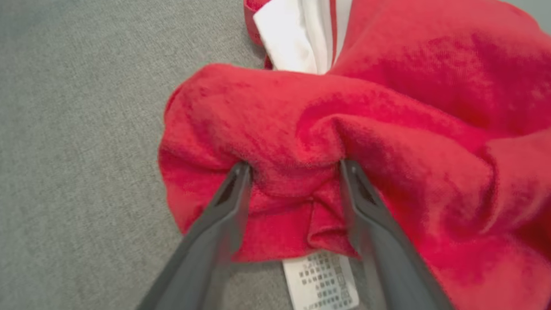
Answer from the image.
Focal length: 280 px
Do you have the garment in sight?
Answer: yes
